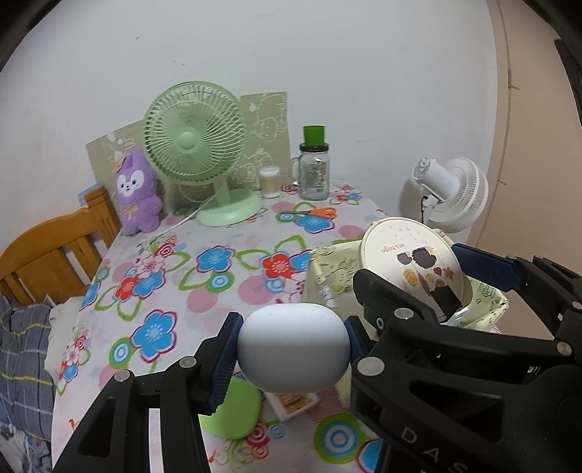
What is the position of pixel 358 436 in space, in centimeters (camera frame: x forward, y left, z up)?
(15.9, -6.9, -19.6)

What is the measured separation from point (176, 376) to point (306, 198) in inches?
22.11

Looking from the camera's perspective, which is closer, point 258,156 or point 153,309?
point 153,309

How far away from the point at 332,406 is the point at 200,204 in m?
0.59

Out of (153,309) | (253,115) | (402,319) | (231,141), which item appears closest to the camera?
(402,319)

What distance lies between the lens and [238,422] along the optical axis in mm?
176

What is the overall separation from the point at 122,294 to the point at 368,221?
0.53 metres

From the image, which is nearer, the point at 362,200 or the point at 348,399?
the point at 348,399

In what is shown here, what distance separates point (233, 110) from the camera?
0.36 m

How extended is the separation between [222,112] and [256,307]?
33.1cm

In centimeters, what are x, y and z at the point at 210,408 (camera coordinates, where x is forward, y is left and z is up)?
(5.6, 2.6, -5.4)

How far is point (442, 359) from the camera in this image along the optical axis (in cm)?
5.1

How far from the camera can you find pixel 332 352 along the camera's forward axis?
0.09 meters

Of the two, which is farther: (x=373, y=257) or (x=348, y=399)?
(x=348, y=399)

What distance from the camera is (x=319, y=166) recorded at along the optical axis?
21.46 inches

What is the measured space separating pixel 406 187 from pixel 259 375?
0.92m

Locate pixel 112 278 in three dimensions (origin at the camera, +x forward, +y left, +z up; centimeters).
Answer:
(38.4, 38.3, -8.0)

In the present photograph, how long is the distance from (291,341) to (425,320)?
0.187 feet

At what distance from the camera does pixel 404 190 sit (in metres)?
0.84

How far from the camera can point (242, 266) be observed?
393 mm

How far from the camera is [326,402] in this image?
0.645 ft

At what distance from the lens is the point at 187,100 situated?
1.089ft

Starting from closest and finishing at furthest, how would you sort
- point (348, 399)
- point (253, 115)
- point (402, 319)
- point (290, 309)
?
point (402, 319), point (290, 309), point (348, 399), point (253, 115)
